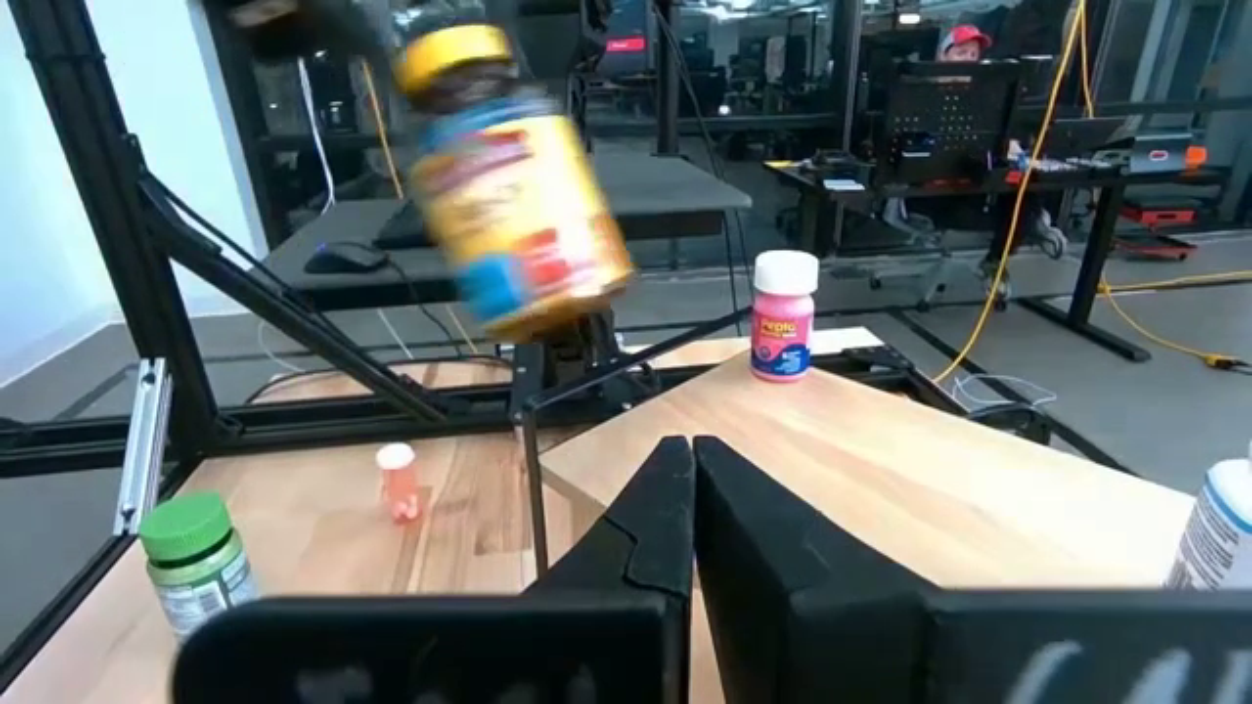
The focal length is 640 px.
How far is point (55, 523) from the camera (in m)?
0.522
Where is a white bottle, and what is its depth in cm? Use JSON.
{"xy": [1215, 550], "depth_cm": 21.2}
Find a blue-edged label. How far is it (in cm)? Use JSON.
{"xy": [789, 362], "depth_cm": 40.4}
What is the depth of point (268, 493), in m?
0.557
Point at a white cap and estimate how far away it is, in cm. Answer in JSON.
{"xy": [789, 266], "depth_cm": 39.1}
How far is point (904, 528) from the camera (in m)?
0.279
